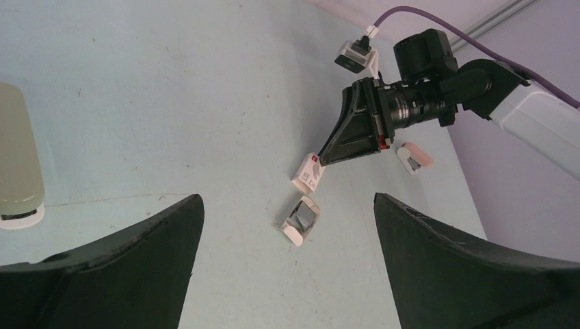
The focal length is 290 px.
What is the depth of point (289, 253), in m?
0.361
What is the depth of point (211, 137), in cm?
35.2
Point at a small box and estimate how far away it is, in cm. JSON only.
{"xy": [307, 177], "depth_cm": 40.7}
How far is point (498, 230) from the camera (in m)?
0.733
